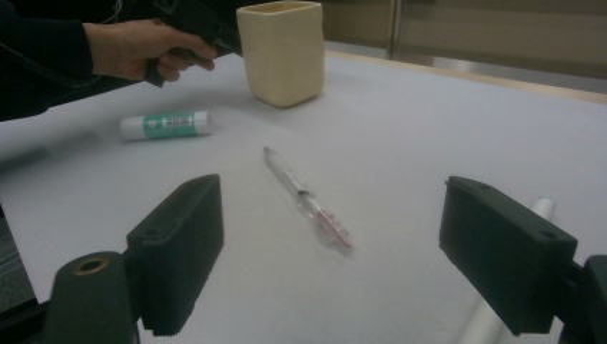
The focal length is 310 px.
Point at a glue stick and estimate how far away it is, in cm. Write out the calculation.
Pixel: (186, 123)
Edge pixels: (120, 130), (210, 121)
Size in pixels = √((210 - 120)² + (130 - 121)²) = 90 px
Physical size ≈ 10.2 cm
Depth = focal length · physical size / size in pixels = 310 · 10.2 / 90 = 35.1 cm
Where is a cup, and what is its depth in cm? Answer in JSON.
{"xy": [281, 25], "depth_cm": 33.8}
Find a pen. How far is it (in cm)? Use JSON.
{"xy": [329, 225], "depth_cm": 22.1}
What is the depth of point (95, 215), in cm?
25.2
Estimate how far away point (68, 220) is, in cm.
25.0
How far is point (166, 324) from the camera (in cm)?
6.8
